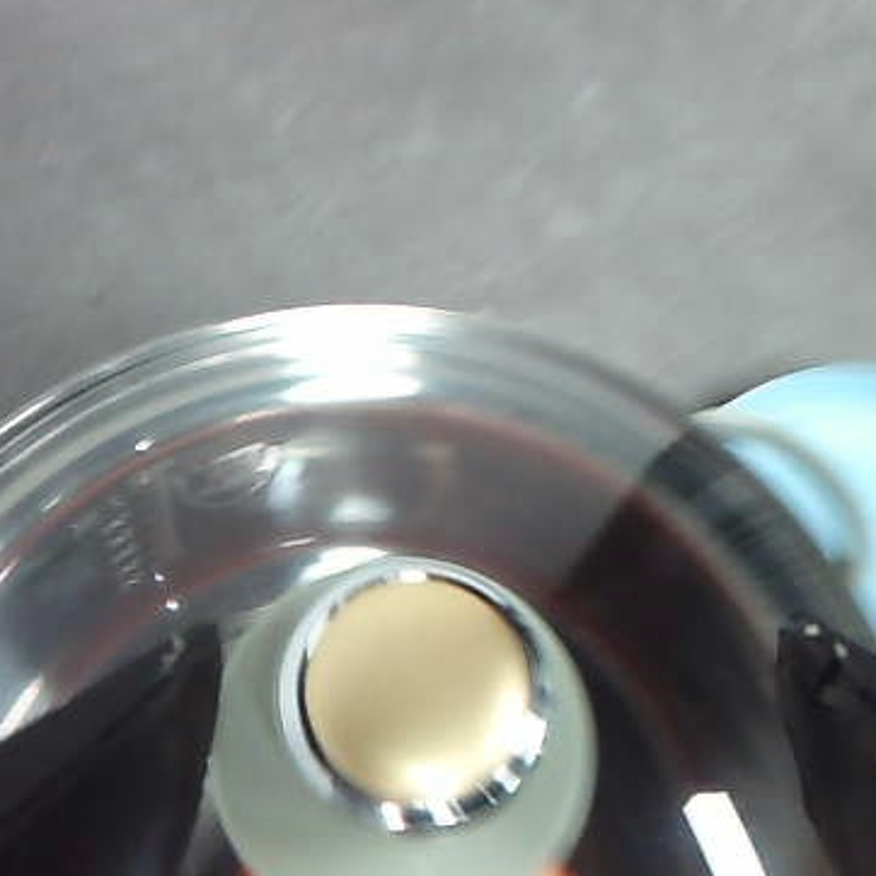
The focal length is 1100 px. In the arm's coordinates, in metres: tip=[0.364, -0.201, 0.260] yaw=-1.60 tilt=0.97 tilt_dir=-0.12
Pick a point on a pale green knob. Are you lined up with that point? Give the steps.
Pale green knob: pixel (410, 734)
Spot straight below the gripper: (458, 796)
Error right in the picture: about -0.009 m
Error up in the picture: about 0.009 m
Picture right, in the arm's axes = (cos(yaw), sin(yaw)) = (cos(-1.60), sin(-1.60)) = (-0.029, -1.000)
Picture up, in the arm's axes = (-sin(yaw), cos(yaw)) = (1.000, -0.029)
Move = error right * picture right + error up * picture up = -0.009 * (-0.029, -1.000) + 0.009 * (1.000, -0.029) = (0.009, 0.009) m
Goal = tip + move = (0.364, -0.201) + (0.009, 0.009) = (0.373, -0.192) m
Distance to move = sqrt(0.009^2 + 0.009^2) = 0.013 m
Lined up (within 0.02 m)? 0.013 < 0.02, so yes
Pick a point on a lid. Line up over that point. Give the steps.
Lid: pixel (170, 531)
Spot straight below the gripper: (458, 796)
Error right in the picture: about -0.067 m
Error up in the picture: about 0.080 m
Picture right, in the arm's axes = (cos(yaw), sin(yaw)) = (cos(-1.60), sin(-1.60)) = (-0.029, -1.000)
Picture up, in the arm's axes = (-sin(yaw), cos(yaw)) = (1.000, -0.029)
Move = error right * picture right + error up * picture up = -0.067 * (-0.029, -1.000) + 0.080 * (1.000, -0.029) = (0.082, 0.065) m
Goal = tip + move = (0.364, -0.201) + (0.082, 0.065) = (0.446, -0.136) m
Distance to move = sqrt(0.082^2 + 0.065^2) = 0.105 m
Lined up before the move (within 0.02 m)? 0.105 >= 0.02, so no
